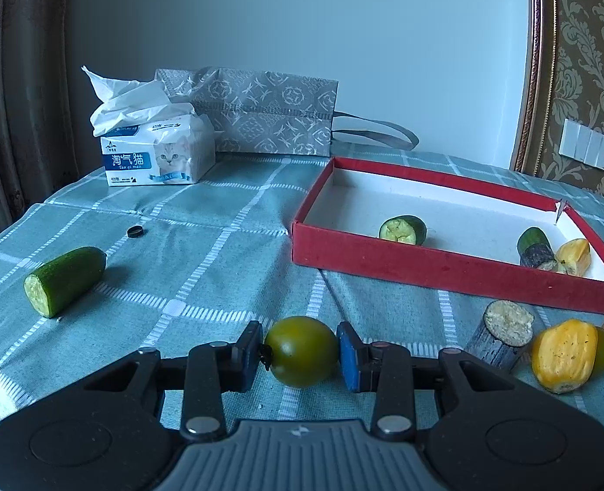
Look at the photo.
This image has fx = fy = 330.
- Determine whether the spot at x=331, y=45 is located at a distance greater than 200 cm from the camera. Answer yes or no.
= No.
- In terms of distance to the camera, which is greater: the spot at x=40, y=376 or the spot at x=344, y=242?
= spot at x=344, y=242
- From the camera, how far is the spot at x=89, y=294 (centimeters)? No need to be exact. Just the number.
= 20
- Find the distance between the spot at x=244, y=156 and the camera. (in centimeters) No need to be exact. Just the number.
= 48
- How far is the spot at x=235, y=279 from the spot at x=62, y=313 (centimeters)? No need to be exact. Just the number.
= 13
- please estimate depth for the spot at x=62, y=313
(in centimeters) No need to be exact. Just the number.
= 18
- How far is the spot at x=40, y=376 to the spot at x=89, y=294 (centimeters)? No need to be exact. Just the number.
= 8
